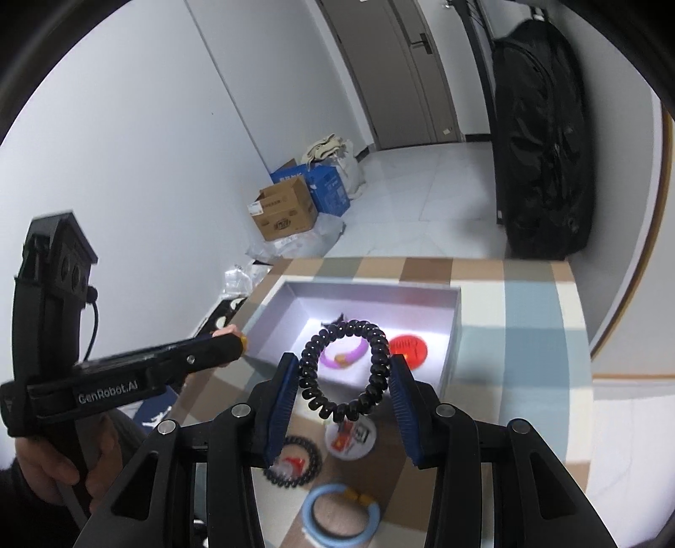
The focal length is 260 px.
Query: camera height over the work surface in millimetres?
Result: 203 mm
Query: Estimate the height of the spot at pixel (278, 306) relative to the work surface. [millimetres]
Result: 48 mm
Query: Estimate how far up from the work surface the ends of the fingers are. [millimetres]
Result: 95 mm
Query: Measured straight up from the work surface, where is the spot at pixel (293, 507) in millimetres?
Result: 0 mm
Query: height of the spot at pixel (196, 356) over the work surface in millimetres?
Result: 125 mm
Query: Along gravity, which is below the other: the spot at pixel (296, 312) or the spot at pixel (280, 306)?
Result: the spot at pixel (296, 312)
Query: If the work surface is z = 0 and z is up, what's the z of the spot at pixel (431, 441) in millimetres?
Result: 124 mm
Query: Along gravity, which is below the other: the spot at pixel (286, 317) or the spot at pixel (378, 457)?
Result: the spot at pixel (378, 457)
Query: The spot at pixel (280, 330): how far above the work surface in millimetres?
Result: 27 mm
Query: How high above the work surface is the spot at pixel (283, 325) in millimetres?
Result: 28 mm
